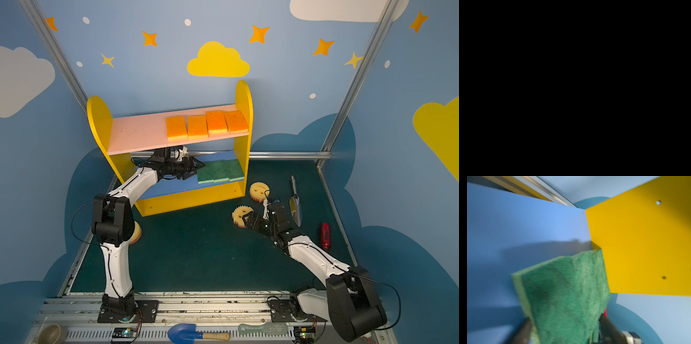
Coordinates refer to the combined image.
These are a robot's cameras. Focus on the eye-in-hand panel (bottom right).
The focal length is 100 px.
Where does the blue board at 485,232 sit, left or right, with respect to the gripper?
Hmm, left.

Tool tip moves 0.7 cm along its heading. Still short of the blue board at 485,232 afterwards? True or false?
true

